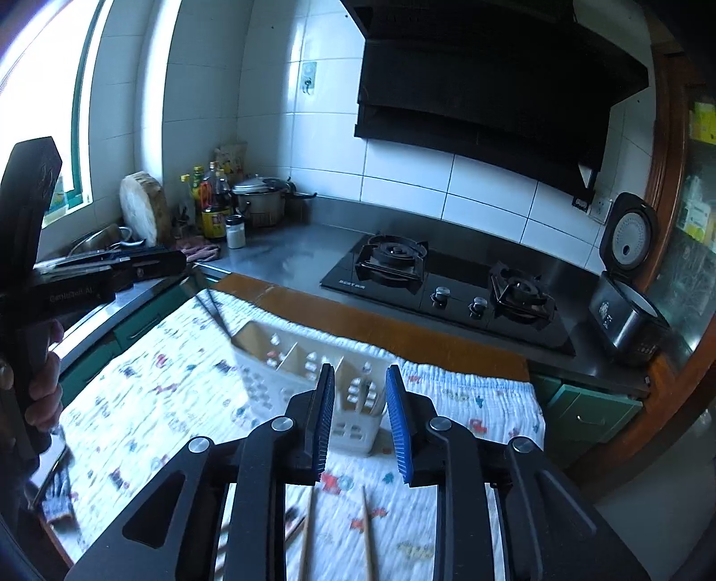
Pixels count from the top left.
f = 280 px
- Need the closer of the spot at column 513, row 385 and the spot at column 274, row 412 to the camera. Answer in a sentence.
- Of the spot at column 513, row 385 and the spot at column 274, row 412, the lower depth value goes to the spot at column 274, row 412.
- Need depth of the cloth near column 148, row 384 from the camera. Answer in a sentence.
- From where the picture was taken, the cloth near column 148, row 384 is about 0.368 meters away.
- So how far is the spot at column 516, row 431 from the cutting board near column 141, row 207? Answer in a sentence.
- The vector from the spot at column 516, row 431 to the cutting board near column 141, row 207 has a length of 1.169 meters.
